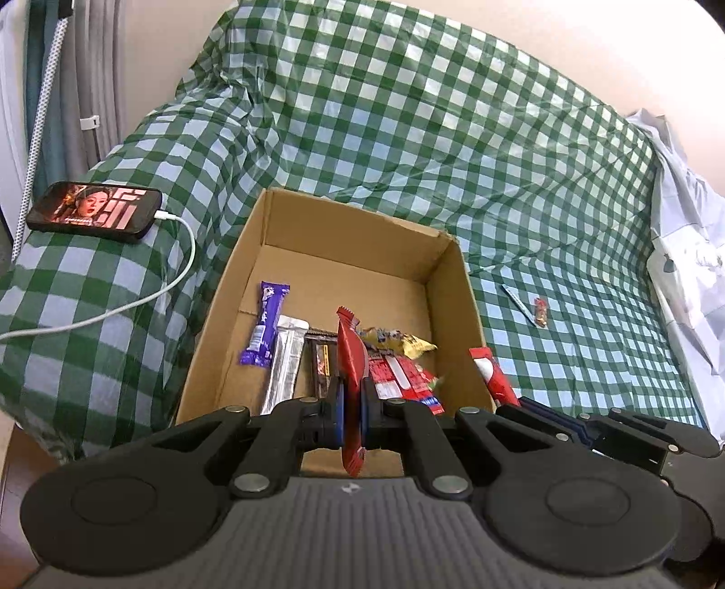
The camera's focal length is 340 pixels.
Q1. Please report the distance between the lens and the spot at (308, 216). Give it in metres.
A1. 0.46

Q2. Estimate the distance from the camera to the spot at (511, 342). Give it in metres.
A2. 0.55

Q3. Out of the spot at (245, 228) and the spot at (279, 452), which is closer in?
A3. spot at (279, 452)

